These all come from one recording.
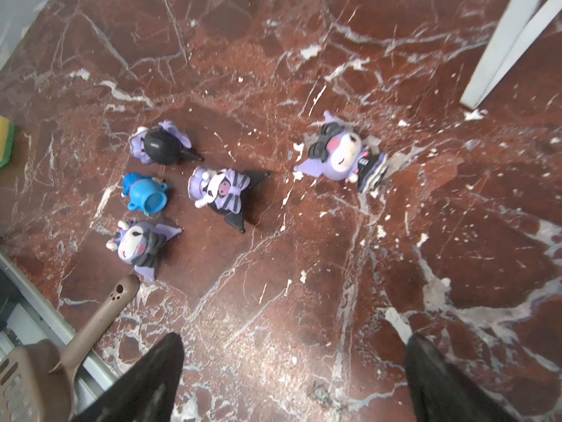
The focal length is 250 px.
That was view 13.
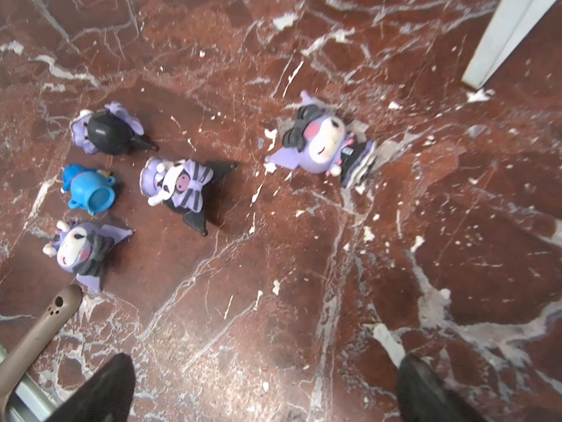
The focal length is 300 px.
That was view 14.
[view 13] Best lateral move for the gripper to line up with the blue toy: left.
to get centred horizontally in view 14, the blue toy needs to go right.
